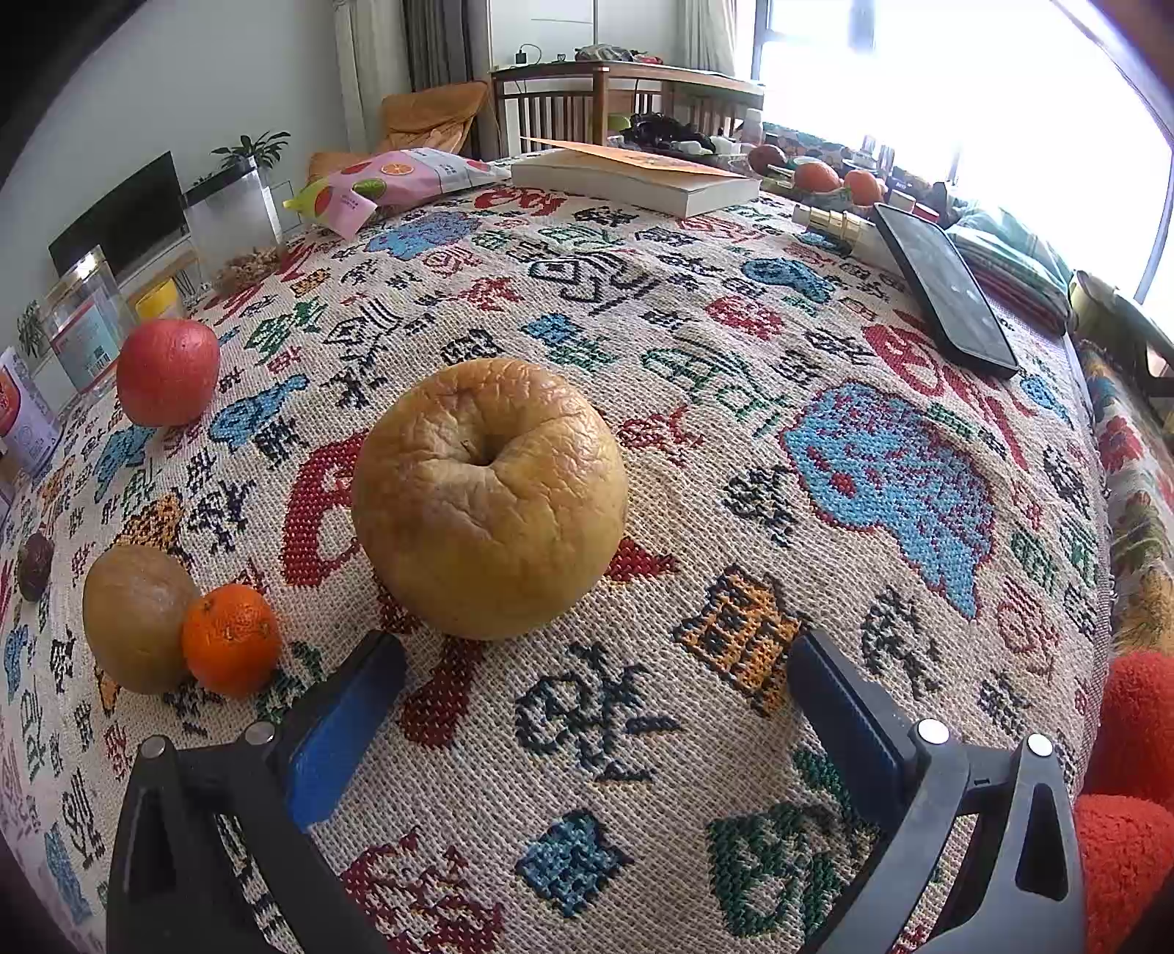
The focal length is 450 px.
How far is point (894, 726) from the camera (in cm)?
6.3
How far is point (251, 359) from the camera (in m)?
0.20
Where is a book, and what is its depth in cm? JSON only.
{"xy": [634, 177], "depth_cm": 29.1}
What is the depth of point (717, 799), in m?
0.09
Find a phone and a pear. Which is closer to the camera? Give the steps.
Phone: at (942, 287), depth ≈ 21.0 cm
Pear: at (487, 495), depth ≈ 7.9 cm
Compare the depths: 7.9 < 21.0
Answer: pear
